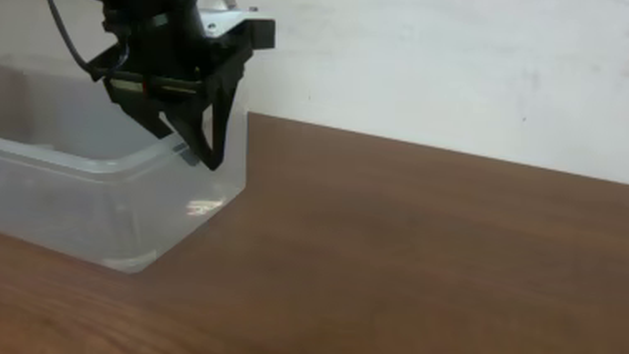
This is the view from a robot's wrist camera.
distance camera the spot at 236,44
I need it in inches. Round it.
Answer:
15 in
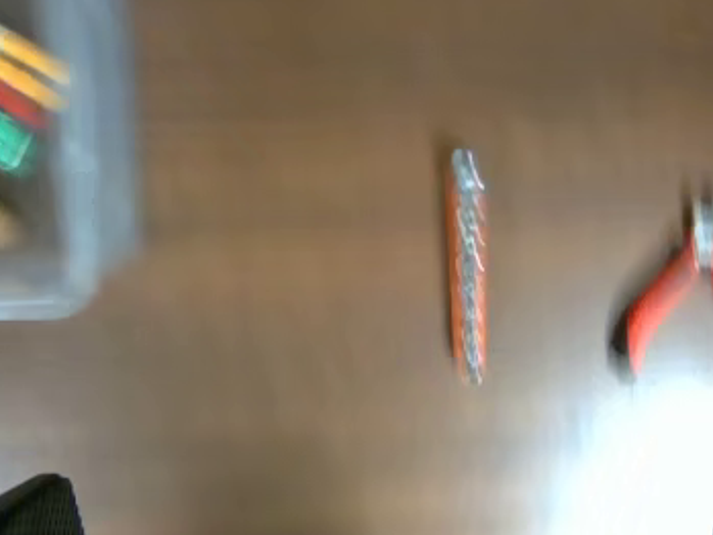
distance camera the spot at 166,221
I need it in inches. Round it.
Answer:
15 in
